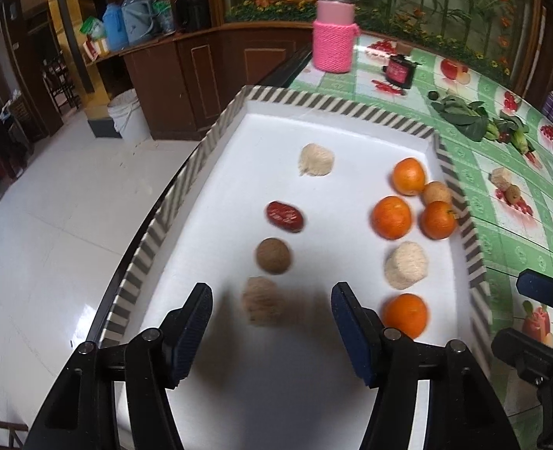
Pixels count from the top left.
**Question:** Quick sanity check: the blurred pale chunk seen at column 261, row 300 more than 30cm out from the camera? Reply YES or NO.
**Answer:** NO

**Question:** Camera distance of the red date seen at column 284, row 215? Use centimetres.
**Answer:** approximately 16.2cm

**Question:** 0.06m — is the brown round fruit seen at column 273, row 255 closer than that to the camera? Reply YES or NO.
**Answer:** NO

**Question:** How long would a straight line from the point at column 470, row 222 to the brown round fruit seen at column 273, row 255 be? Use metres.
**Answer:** approximately 0.157m

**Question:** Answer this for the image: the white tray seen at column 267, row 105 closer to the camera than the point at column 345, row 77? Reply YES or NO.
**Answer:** YES

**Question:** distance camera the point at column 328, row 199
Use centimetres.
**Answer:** approximately 19.0cm

